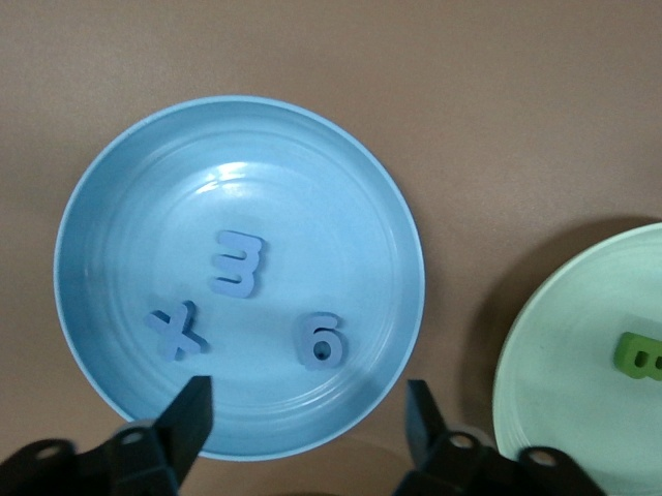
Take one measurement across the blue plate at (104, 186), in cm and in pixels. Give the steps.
Actual size ≈ 19.3 cm
Opposite edges: (71, 195), (409, 357)
Size in the image = √((409 - 71)² + (357 - 195)²) = 375 px
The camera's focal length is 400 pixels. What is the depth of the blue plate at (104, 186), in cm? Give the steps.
Depth = focal length · actual size / size in the image = 400 · 19.3 / 375 = 20.6 cm
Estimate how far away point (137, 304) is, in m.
0.235
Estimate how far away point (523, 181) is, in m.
0.233
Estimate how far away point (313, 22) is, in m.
0.224
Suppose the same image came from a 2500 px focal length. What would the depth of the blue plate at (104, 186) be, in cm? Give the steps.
Depth = focal length · actual size / size in the image = 2500 · 19.3 / 375 = 128.7 cm
